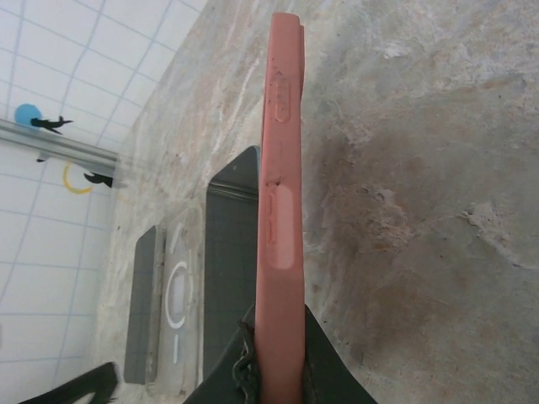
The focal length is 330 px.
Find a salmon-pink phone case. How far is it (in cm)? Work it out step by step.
Pixel: (280, 315)
Opposite edges: (258, 208), (301, 208)
Apparent span = 301 − 258 = 43 px
Actual span ≈ 1.0 cm
Depth = focal length × actual span ÷ apparent span = 330 × 1.0 ÷ 43 = 7.7 cm
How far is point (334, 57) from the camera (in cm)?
18.5
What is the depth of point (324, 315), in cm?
14.9
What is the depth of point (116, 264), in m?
0.478
